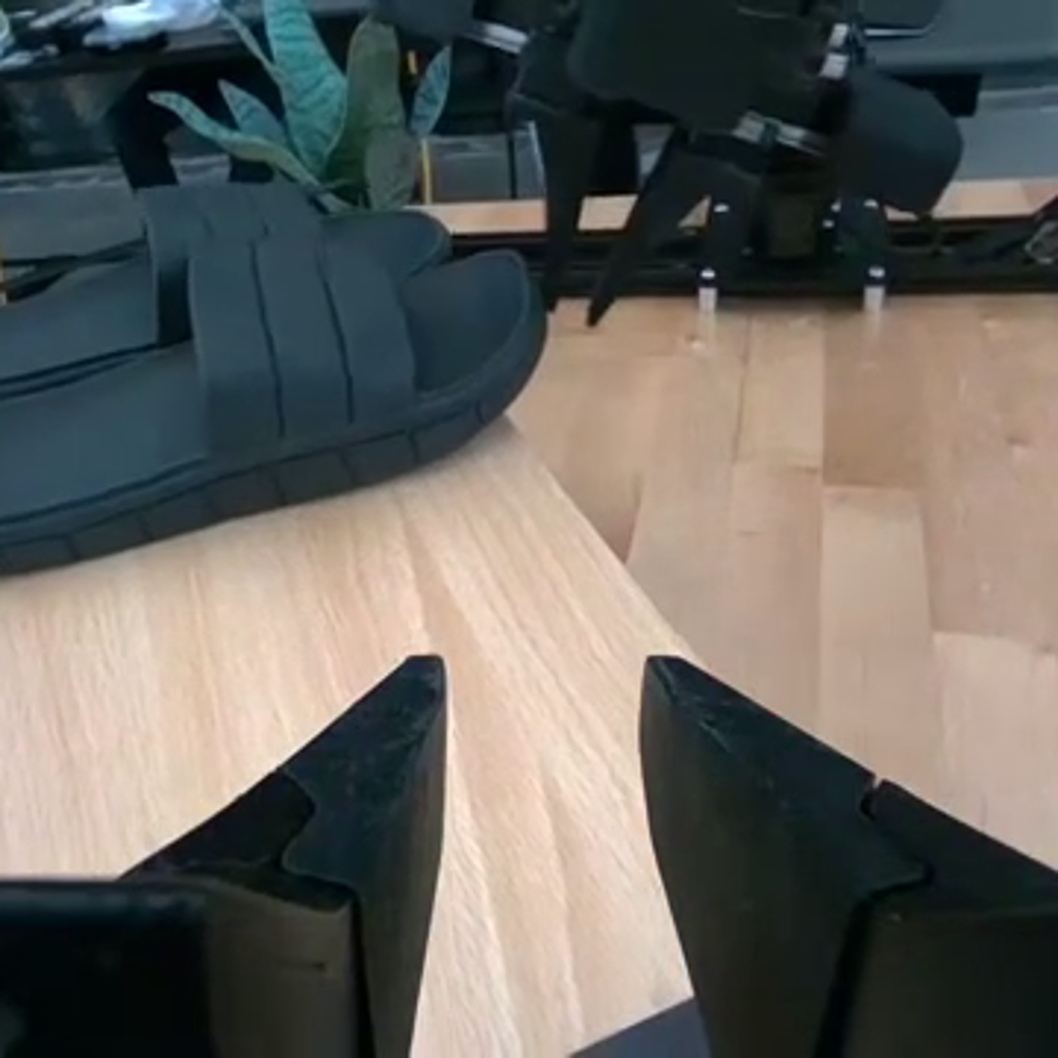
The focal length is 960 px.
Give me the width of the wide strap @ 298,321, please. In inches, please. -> 2.6 in
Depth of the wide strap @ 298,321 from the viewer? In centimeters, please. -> 31.1 cm
